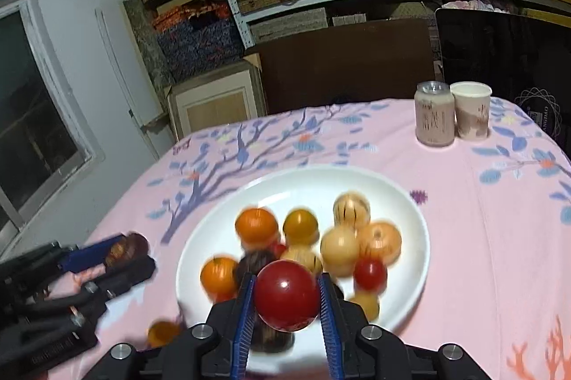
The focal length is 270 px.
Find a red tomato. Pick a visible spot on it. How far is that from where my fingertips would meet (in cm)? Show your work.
Where the fingertips would meet: pixel (290, 287), depth ≈ 12.9 cm
Red tomato: pixel (286, 294), depth ≈ 10.5 cm
Ahead = object depth - fingertip depth = 10.5 - 12.9 = -2.4 cm
Right of the fingertips ≈ -0.2 cm
Down from the fingertips ≈ -0.4 cm
Straight-line distance = √(ahead² + right² + down²) = √((-2.4)² + (-0.2)² + (-0.4)²) = 2.4 cm
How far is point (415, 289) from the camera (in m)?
0.19
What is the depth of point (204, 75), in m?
1.33
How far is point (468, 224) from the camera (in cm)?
25.5
